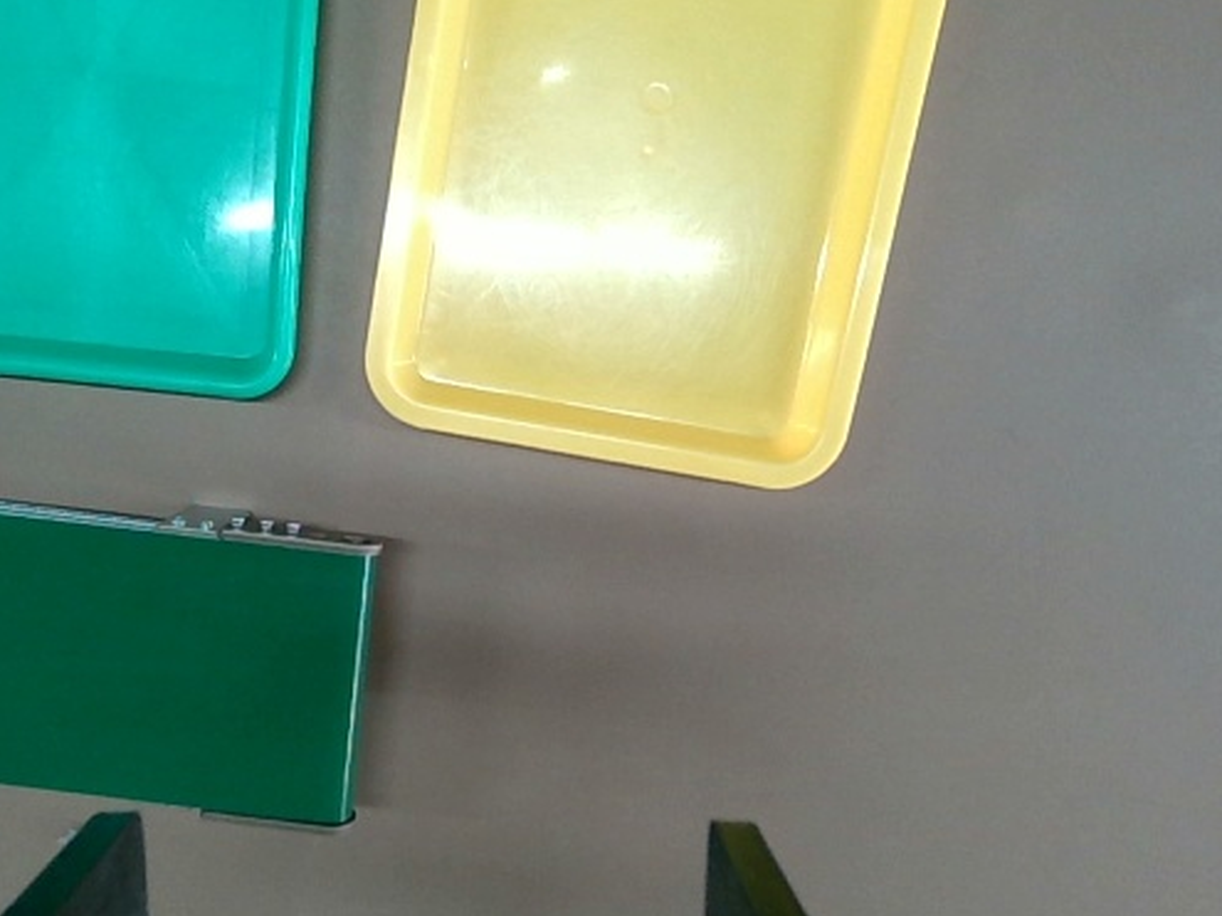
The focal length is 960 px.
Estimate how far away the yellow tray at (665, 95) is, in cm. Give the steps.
Physical size ≈ 26.3 cm
Edge pixels: (402, 124), (900, 199)
Size in pixels = sqrt((900 - 402)^2 + (199 - 124)^2) = 504 px
Distance = focal length * physical size / size in pixels = 960 * 26.3 / 504 = 50.1 cm
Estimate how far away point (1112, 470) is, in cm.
54.4
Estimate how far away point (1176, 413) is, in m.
0.538
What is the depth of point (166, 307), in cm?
54.0
